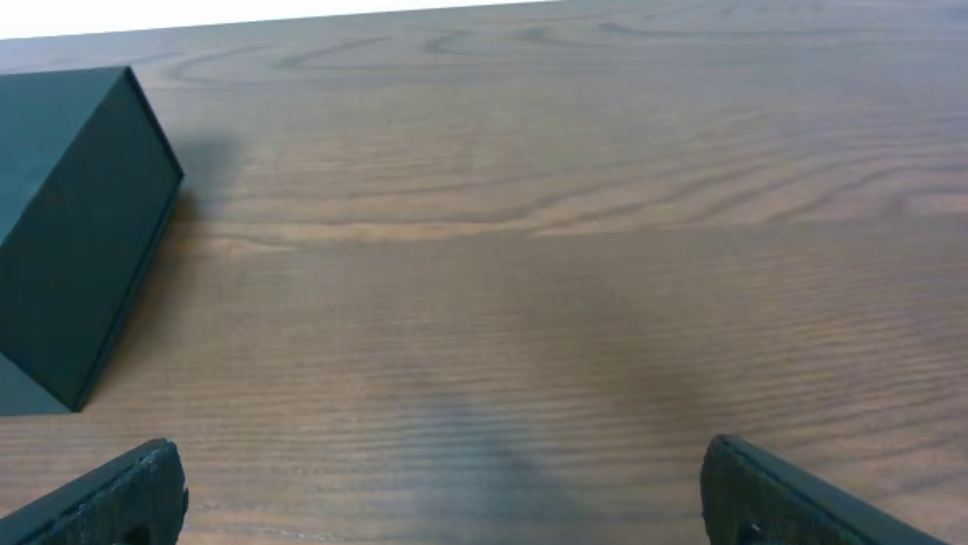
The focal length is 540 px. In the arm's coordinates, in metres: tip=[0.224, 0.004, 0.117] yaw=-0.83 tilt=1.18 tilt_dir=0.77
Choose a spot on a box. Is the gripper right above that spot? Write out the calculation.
Box: pixel (48, 172)
Spot straight below the gripper: below the image
Gap right in the image ~ -0.184 m
Gap up in the image ~ 0.166 m
Image right, in the arm's axes = (cos(yaw), sin(yaw)) = (cos(-0.83), sin(-0.83)) = (0.675, -0.738)
Image up, in the arm's axes = (-sin(yaw), cos(yaw)) = (0.738, 0.675)
Move = gap right * image right + gap up * image up = -0.184 * (0.675, -0.738) + 0.166 * (0.738, 0.675) = (-0.002, 0.248) m
Goal = tip + move = (0.224, 0.004) + (-0.002, 0.248) = (0.222, 0.252) m
Distance to move = sqrt((-0.002)**2 + 0.248**2) = 0.248 m
Lined up (within 0.02 m)? 0.248 >= 0.02, so no
